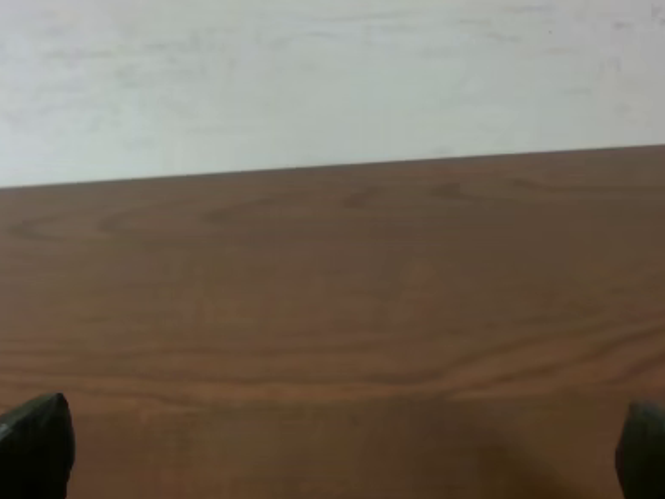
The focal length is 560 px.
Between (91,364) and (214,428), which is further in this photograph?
(91,364)

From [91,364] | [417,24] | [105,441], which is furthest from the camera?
[417,24]

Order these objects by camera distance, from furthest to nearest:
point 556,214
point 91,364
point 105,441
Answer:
point 556,214 → point 91,364 → point 105,441

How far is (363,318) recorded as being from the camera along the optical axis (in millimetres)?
387

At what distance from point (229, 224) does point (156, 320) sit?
0.14m

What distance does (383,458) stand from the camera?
0.946 feet

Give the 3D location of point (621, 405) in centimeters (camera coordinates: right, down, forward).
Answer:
(16.0, 8.7, 30.4)

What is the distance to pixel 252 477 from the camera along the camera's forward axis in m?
0.29

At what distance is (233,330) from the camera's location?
388 millimetres

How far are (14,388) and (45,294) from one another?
0.11 m

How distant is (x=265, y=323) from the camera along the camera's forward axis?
39.0 cm

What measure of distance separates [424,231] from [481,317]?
0.12 metres

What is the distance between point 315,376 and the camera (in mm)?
344

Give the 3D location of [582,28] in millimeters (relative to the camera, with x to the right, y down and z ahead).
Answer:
(245, -218, 532)

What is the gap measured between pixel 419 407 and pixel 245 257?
0.698 ft

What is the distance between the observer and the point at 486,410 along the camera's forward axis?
1.012 ft

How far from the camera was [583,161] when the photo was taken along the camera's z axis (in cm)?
57.3

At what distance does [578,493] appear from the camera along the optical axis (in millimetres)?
262

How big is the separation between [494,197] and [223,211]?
26.1 centimetres

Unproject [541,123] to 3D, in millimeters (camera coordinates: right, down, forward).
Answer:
(224, -135, 586)

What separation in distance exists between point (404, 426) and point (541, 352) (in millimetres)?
104

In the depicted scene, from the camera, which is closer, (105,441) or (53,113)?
(105,441)

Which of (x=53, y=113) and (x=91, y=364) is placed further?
(x=53, y=113)
